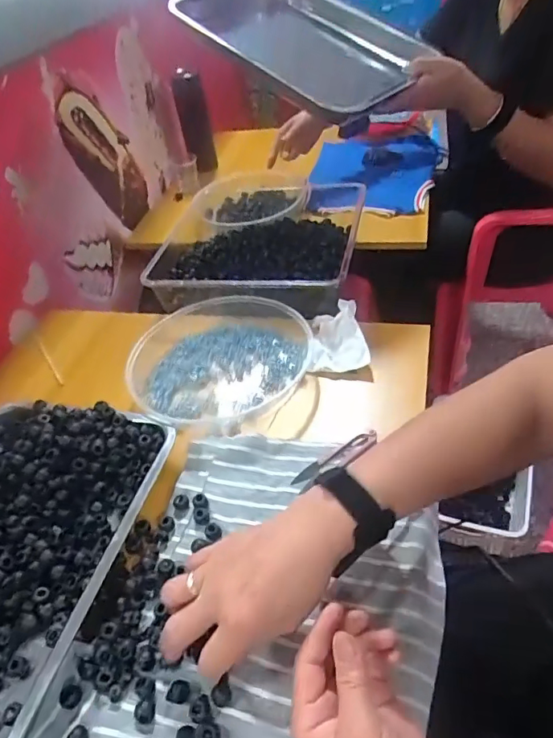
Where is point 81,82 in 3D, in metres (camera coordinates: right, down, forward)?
(-0.330, -0.486, 0.869)

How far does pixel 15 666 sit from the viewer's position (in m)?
0.414

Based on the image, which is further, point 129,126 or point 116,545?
point 129,126

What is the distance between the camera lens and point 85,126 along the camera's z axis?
35.64 inches

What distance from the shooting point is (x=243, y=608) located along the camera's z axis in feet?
1.142

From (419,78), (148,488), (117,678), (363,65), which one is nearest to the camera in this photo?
(117,678)

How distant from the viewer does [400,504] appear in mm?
388

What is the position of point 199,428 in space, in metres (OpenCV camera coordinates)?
(-0.084, 0.066, 0.561)

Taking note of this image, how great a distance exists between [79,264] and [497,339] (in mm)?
1155

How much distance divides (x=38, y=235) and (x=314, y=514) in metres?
0.667

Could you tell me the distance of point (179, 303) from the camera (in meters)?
0.763

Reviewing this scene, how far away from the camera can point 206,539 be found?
480 millimetres

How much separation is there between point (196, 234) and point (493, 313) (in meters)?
0.912

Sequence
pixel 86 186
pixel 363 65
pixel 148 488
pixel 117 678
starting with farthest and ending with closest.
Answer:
pixel 86 186, pixel 363 65, pixel 148 488, pixel 117 678

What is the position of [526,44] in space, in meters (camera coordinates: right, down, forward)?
(0.370, -0.480, 0.759)

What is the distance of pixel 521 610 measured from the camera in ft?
1.456

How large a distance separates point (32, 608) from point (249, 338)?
38.4 cm

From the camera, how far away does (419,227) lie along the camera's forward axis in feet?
3.297

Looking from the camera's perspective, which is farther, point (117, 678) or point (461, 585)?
point (461, 585)

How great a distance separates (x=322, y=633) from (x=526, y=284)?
3.047 feet

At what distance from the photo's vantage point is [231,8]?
2.684 feet

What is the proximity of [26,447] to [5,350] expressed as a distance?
0.302m

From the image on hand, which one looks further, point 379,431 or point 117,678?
point 379,431
